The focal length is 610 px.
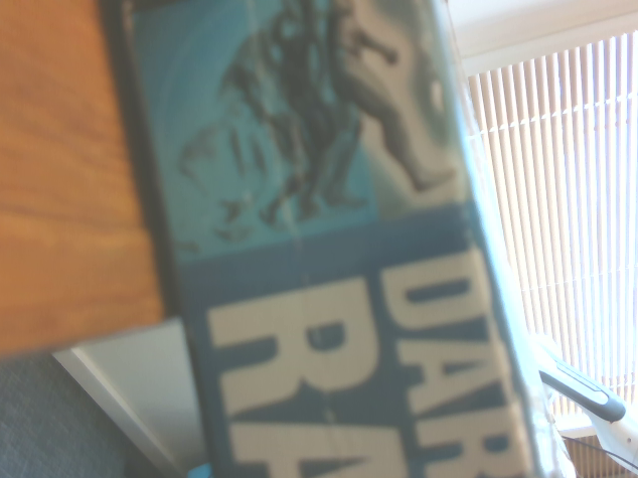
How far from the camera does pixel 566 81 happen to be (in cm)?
107.2

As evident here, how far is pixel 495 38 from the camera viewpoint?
39.81 inches

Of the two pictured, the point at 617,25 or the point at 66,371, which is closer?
the point at 617,25

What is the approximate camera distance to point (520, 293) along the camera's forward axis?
141.2 centimetres

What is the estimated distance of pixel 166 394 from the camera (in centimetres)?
178.5

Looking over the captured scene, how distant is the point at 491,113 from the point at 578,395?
539 mm

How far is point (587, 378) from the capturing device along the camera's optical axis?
3.756 feet

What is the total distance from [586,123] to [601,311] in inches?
21.04

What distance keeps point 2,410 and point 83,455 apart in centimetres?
32.5

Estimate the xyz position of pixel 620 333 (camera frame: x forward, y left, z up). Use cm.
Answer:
(151.0, -73.8, -23.2)

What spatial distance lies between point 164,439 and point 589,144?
4.869 ft

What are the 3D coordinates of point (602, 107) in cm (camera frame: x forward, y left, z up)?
(110.6, -51.0, 23.8)

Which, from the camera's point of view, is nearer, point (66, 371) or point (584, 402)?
point (584, 402)

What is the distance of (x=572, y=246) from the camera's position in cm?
132.0

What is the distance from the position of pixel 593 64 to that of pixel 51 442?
1.509 metres

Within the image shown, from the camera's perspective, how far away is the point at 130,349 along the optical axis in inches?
65.30

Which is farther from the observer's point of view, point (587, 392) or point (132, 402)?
point (132, 402)

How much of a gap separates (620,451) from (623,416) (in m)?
0.062

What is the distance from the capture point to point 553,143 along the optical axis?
1154 millimetres

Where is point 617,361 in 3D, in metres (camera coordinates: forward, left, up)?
(1.581, -0.765, -0.315)

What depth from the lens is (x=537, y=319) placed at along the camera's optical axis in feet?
4.799
